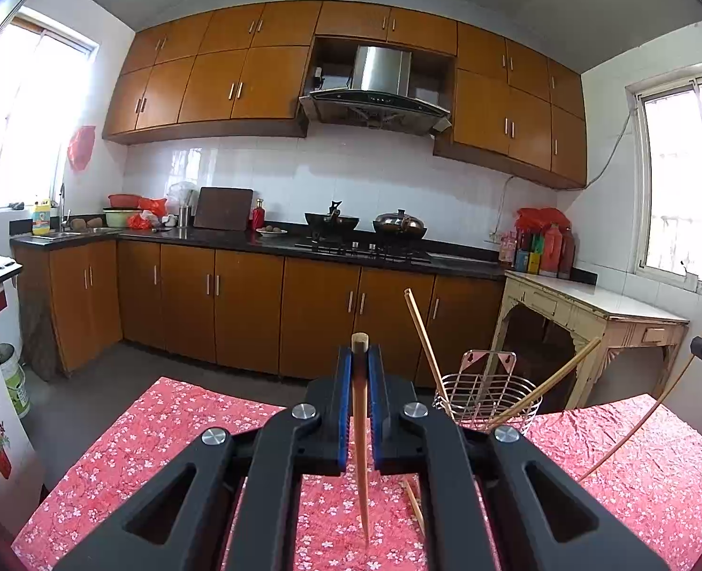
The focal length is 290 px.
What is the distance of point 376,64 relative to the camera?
4.336 ft

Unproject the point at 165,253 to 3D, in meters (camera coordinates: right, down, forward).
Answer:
(-0.975, -0.165, 1.307)

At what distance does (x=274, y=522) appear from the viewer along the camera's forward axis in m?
0.041

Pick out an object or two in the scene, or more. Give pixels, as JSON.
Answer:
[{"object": "chopstick", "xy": [359, 428]}]

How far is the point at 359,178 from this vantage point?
176.0 cm

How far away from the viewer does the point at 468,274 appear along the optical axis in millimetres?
1350

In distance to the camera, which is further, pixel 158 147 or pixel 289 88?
pixel 158 147

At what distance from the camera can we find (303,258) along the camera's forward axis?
132.6cm

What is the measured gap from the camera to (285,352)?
1438 mm

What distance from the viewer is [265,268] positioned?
1332 millimetres

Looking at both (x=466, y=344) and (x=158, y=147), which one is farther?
(x=158, y=147)

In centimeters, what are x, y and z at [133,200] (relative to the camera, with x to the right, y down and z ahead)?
(-149.2, -56.8, 152.7)

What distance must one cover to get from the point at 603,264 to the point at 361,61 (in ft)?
6.204

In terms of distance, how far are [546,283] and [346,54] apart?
5.729ft

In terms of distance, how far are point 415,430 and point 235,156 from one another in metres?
2.043

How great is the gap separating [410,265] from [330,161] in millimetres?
894

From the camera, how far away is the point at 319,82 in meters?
1.575
